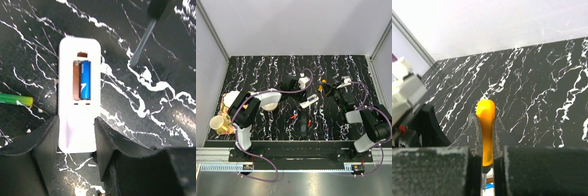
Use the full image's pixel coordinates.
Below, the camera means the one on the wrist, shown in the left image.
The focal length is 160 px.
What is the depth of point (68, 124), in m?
0.181
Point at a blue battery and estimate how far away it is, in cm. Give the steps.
Location: (85, 79)
Edge pixels: (85, 61), (85, 99)
Apparent size = 99 - 61 = 38 px
Actual size ≈ 4.4 cm
Distance = focal length · actual size / apparent size = 160 · 4.4 / 38 = 18.5 cm
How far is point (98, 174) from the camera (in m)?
0.202
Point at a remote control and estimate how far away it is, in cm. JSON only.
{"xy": [79, 94], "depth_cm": 18.3}
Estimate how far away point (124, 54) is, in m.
0.214
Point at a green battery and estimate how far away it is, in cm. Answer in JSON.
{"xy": [12, 99], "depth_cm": 17.3}
